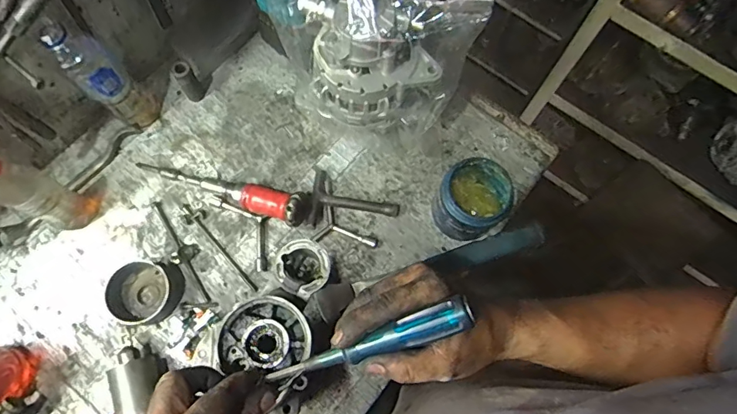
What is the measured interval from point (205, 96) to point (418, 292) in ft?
1.806

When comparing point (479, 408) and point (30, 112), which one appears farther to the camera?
point (30, 112)

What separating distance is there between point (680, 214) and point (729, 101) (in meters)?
0.328

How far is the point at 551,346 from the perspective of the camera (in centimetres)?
39.4

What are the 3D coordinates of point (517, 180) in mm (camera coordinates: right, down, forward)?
(228, -40, 715)

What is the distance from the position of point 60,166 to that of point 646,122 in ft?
4.386

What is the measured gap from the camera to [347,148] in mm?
725

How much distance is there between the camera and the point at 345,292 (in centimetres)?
63.3

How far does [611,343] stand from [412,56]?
397 mm

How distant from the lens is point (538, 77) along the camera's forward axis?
167.6 cm

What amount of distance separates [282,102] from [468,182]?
1.050 ft

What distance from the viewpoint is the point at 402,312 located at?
0.352 m

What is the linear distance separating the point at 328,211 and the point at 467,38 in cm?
31.0

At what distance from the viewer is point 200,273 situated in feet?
2.169

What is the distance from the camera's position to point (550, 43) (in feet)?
4.899

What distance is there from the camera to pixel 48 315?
25.29 inches

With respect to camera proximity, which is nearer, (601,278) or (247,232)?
(247,232)

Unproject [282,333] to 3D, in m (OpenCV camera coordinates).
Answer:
(-0.077, 0.113, 0.416)

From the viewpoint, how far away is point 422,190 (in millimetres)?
709

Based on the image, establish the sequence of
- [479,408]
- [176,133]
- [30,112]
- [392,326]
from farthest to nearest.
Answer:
1. [176,133]
2. [30,112]
3. [479,408]
4. [392,326]

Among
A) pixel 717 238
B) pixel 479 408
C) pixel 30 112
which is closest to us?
pixel 479 408

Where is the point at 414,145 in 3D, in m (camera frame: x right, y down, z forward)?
(0.067, -0.091, 0.684)
